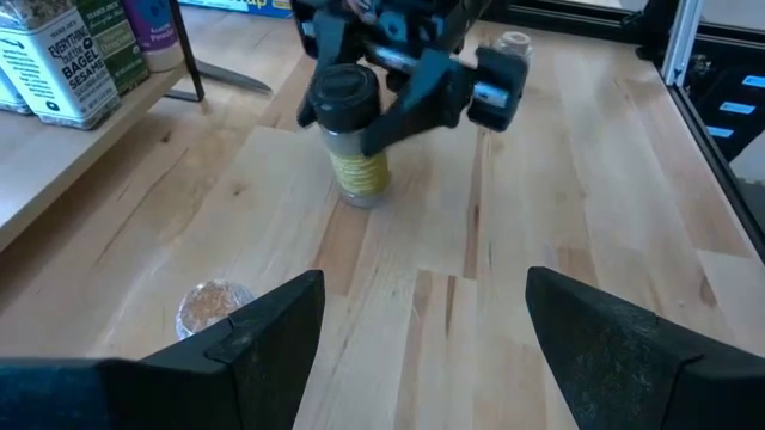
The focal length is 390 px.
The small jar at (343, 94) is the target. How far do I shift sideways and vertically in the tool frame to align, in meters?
Left by 0.035 meters, up by 0.046 meters.
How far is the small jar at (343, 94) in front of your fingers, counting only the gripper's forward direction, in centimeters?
Approx. 14.6 centimeters.
